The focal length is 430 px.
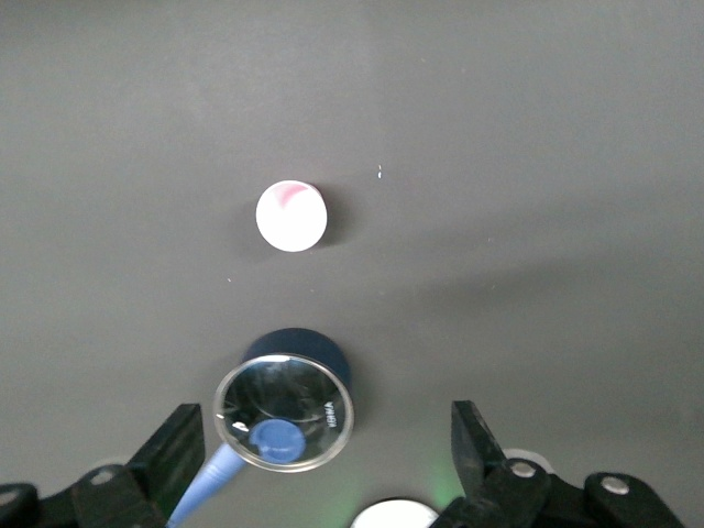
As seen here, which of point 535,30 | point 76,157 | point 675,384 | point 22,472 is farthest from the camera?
point 22,472

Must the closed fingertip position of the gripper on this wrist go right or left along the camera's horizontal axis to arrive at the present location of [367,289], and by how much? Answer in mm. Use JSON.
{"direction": "right", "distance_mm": 27}

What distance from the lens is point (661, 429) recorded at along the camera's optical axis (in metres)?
0.63

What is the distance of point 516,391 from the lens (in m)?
0.61

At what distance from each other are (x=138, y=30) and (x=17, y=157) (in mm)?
220

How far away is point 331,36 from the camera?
1.557 ft

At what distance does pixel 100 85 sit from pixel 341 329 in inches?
16.40

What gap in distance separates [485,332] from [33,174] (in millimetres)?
615

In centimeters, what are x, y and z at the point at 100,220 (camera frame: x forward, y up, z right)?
(54.0, 6.1, -32.6)

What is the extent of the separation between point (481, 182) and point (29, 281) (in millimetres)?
605

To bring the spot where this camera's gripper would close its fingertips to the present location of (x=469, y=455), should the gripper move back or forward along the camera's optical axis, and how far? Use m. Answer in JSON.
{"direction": "back", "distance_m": 0.038}

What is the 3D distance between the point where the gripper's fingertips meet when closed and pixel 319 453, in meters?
0.41

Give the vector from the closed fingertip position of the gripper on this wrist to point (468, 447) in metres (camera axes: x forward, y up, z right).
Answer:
(-0.038, 0.009, 0.044)

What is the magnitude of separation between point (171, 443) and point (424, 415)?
547 mm

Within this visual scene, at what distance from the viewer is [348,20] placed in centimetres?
47.0

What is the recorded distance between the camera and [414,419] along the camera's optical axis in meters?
0.62

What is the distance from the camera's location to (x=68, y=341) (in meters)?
0.59

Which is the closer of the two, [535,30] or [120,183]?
[535,30]

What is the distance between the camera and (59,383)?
61.2 centimetres

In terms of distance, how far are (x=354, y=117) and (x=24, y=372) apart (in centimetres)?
58.6

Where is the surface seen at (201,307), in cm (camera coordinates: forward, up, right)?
(57.5, -5.3, -20.8)

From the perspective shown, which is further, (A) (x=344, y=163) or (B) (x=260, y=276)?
(B) (x=260, y=276)

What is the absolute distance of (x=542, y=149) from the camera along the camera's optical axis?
1.669ft

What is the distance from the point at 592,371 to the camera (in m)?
0.60

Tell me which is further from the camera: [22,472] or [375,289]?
[22,472]

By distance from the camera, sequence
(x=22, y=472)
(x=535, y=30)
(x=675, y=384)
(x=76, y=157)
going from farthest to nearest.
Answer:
(x=22, y=472)
(x=675, y=384)
(x=76, y=157)
(x=535, y=30)

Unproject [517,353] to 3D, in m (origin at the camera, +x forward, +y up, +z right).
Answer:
(0.591, -0.118, 0.225)
